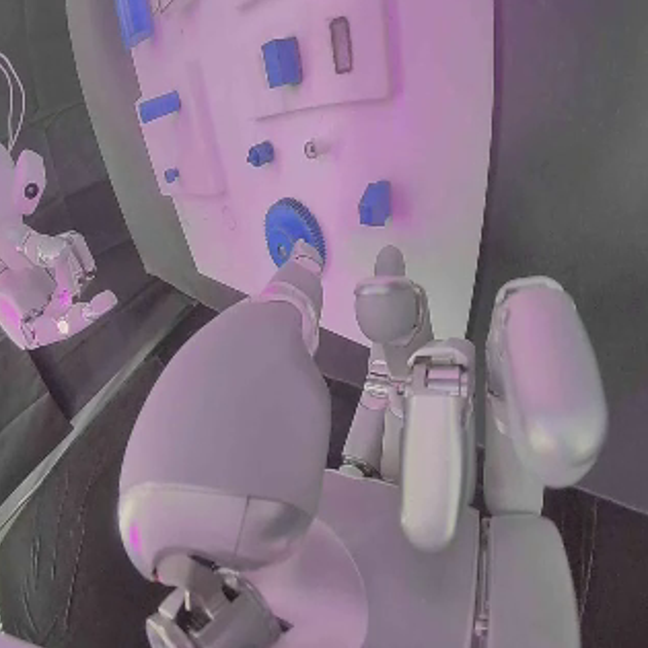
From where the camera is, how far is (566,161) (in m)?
0.092

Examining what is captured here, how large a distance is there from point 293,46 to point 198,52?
119 mm

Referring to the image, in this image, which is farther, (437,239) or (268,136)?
(268,136)

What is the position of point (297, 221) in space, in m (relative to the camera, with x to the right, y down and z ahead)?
(-0.021, -0.063, 0.206)

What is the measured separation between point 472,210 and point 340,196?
8.8 centimetres

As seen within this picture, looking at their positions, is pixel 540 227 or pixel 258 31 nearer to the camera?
pixel 540 227

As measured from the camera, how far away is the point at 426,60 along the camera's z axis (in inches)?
4.17

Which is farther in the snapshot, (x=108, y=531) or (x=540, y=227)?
(x=108, y=531)

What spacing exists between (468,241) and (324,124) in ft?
0.347

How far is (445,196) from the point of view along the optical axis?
0.452ft

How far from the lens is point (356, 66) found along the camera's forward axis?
0.121m

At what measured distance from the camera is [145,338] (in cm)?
125.2

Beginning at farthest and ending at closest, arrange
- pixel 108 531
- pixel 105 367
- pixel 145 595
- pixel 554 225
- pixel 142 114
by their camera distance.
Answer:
pixel 105 367, pixel 108 531, pixel 145 595, pixel 142 114, pixel 554 225

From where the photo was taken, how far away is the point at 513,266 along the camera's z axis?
0.135 meters

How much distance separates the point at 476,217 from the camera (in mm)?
132

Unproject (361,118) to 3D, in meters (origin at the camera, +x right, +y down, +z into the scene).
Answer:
(0.021, -0.096, 0.143)

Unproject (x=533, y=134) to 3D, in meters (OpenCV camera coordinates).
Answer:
(0.099, -0.072, 0.097)

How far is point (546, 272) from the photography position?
0.406 ft

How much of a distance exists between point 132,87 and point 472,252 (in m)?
0.444

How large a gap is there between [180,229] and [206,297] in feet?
0.339

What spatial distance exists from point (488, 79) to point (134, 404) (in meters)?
1.234

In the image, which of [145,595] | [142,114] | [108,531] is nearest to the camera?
[142,114]

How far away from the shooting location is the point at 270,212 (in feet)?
0.719
